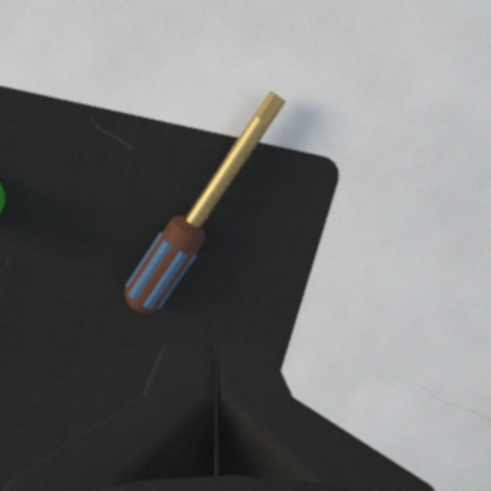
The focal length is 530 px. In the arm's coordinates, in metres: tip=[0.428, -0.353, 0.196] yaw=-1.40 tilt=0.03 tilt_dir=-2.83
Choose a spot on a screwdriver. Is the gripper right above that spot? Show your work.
Screwdriver: at (188, 229)
Going straight down, the gripper lands at: (211, 221)
Offset right in the image: about -0.008 m
Offset up in the image: about 0.000 m
Image right, in the arm's axes = (cos(yaw), sin(yaw)) = (cos(-1.40), sin(-1.40)) = (0.170, -0.985)
Image up, in the arm's axes = (-sin(yaw), cos(yaw)) = (0.985, 0.170)
Move = offset right * image right + offset up * image up = -0.008 * (0.170, -0.985) + 0.000 * (0.985, 0.170) = (-0.001, 0.008) m
Target = tip + move = (0.428, -0.353) + (-0.001, 0.008) = (0.427, -0.345) m
Length of the move = sqrt((-0.001)^2 + 0.008^2) = 0.008 m
Lined up (within 0.02 m)? 0.008 < 0.02, so yes
